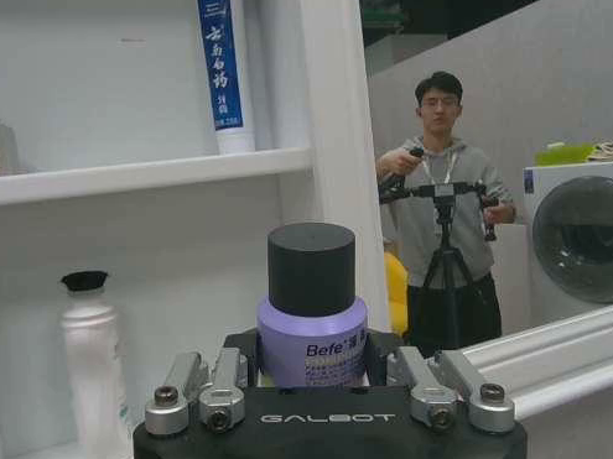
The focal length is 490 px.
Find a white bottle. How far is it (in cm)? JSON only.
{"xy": [95, 373], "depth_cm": 34.5}
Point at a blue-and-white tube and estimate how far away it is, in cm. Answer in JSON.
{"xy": [222, 36], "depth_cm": 40.0}
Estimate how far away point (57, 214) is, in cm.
39.1
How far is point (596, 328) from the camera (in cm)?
48.7
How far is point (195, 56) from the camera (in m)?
0.43
